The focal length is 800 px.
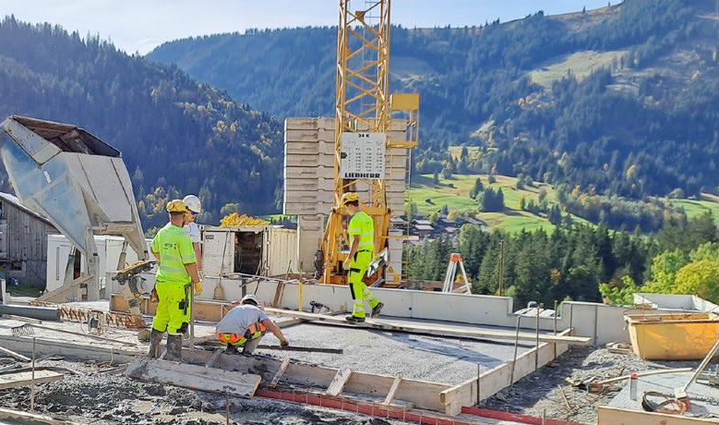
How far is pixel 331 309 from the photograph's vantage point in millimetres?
15806

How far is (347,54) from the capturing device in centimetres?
2715

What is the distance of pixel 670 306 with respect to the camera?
16.1 meters

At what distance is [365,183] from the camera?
28895 millimetres

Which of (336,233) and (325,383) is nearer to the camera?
(325,383)

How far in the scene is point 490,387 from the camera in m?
9.87

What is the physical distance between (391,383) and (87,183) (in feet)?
31.1

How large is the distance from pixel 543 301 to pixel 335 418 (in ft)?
218

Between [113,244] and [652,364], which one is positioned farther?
[113,244]

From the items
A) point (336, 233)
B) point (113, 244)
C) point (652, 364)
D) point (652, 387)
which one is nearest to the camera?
point (652, 387)

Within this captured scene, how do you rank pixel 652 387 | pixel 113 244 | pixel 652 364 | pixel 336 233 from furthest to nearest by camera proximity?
pixel 113 244, pixel 336 233, pixel 652 364, pixel 652 387

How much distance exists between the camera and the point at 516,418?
8306 millimetres

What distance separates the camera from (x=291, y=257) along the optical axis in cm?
2947

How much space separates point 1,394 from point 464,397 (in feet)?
16.8

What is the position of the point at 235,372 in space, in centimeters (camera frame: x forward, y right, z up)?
(952, -145, -188)

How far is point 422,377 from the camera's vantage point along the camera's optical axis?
998 cm

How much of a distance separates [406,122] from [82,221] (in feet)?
45.7

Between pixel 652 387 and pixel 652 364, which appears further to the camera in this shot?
pixel 652 364

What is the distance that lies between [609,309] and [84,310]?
29.2ft

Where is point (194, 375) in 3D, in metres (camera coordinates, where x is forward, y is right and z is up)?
(9.56, -1.94, -1.92)

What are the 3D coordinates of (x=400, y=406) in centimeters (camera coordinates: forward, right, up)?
(876, 44, -212)

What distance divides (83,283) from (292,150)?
13.1 m

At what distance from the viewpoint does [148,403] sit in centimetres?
889
